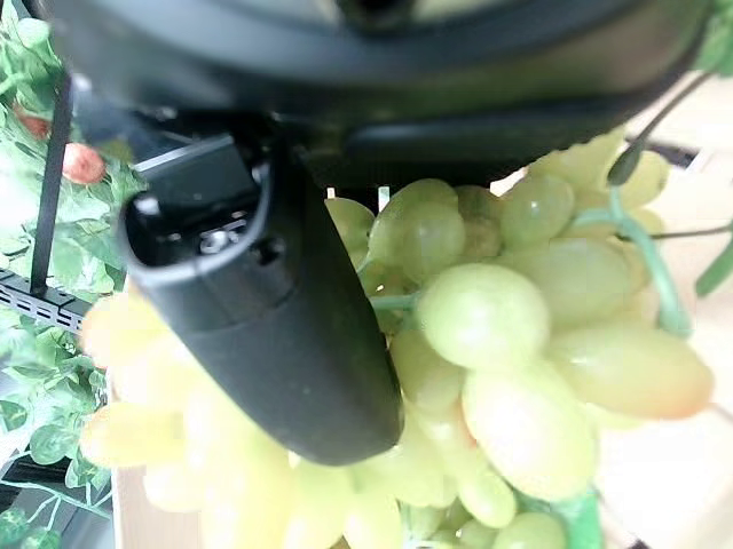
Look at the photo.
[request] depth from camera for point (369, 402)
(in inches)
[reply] About 2.9in.
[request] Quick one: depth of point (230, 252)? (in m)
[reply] Somewhere near 0.048m.
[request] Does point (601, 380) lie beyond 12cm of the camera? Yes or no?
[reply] No.
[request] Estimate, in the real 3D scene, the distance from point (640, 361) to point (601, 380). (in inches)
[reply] Straight line: 0.4in.
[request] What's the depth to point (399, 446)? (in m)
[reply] Maybe 0.096m.
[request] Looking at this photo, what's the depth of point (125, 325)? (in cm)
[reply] I'd estimate 9.4cm.
